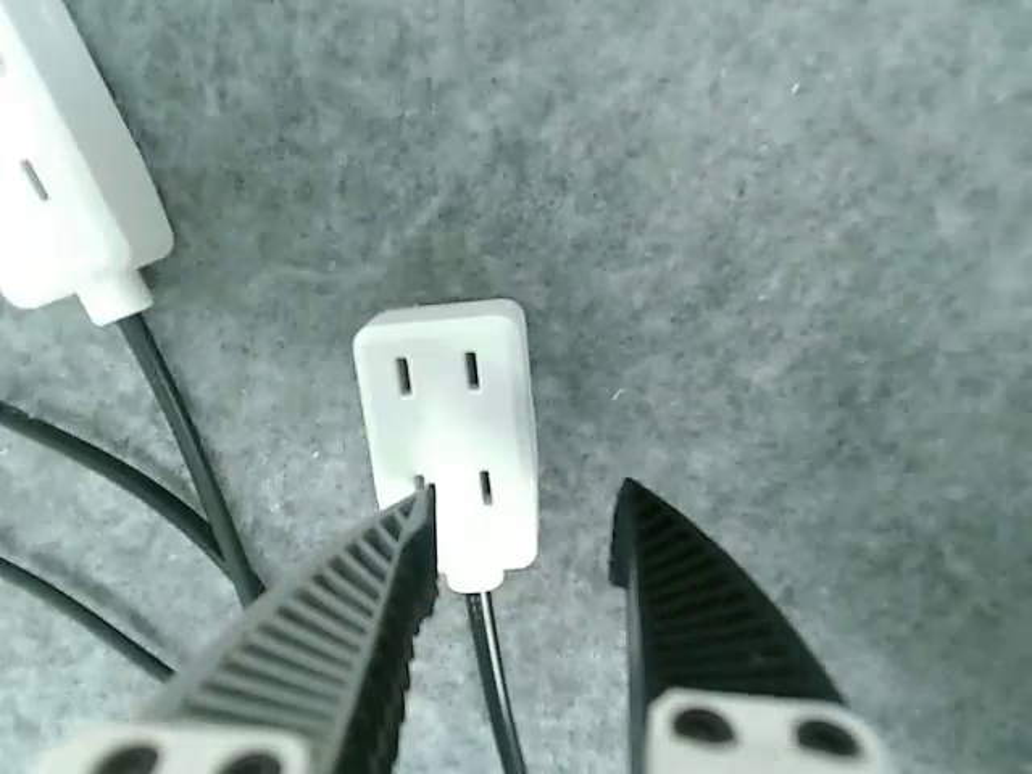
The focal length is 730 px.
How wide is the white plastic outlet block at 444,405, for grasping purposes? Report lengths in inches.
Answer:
1.3 in
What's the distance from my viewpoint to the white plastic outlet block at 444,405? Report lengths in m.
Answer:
0.143 m
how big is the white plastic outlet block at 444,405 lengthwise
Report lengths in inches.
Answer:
2.5 in
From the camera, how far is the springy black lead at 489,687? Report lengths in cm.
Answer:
17.9 cm
